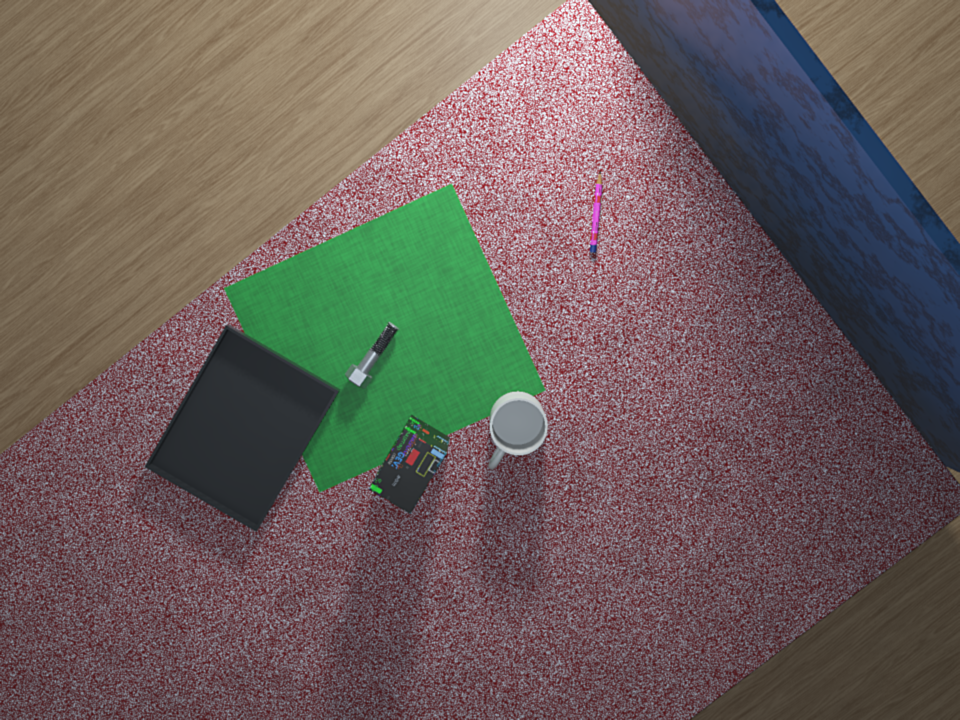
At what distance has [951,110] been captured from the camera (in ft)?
8.244

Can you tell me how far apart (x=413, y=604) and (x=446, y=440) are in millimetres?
259

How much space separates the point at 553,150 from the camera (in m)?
1.882

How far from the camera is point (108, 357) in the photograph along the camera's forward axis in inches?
100.83

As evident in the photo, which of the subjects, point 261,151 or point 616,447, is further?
point 261,151

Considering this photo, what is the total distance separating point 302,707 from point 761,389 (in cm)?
81.7

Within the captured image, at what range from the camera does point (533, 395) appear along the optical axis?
1909 millimetres

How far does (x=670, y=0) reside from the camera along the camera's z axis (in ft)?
5.381

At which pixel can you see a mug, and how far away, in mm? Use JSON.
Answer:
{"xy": [516, 425], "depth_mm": 1908}

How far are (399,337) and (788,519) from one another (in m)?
0.623

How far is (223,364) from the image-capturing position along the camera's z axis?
6.252 ft

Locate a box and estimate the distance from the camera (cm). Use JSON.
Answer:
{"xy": [410, 464], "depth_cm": 174.7}

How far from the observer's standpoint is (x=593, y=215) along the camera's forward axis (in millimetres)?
1882

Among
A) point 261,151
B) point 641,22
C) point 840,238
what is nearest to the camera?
point 840,238

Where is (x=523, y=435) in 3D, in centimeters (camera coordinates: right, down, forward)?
(6.3, 10.9, 191.0)

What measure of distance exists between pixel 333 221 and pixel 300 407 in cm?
27.2

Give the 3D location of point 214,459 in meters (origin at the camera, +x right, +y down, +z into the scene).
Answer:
(-0.385, 0.144, 1.917)

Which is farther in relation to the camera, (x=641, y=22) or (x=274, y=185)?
(x=274, y=185)

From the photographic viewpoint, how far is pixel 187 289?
2550mm
